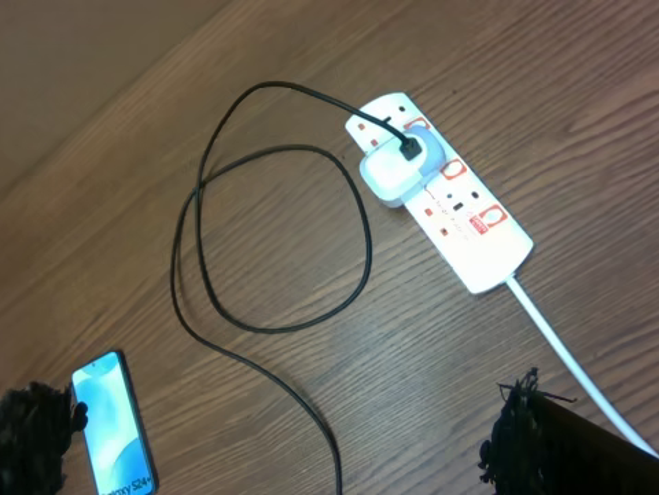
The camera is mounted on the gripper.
* **distance camera to the point at x=328, y=208:** 45.7cm
* **range to the point at x=221, y=95:** 52.5cm
* **farther one between the point at x=420, y=183 and the point at x=121, y=429:** The point at x=121, y=429
* **the point at x=41, y=270 z distance from camera:** 55.3cm
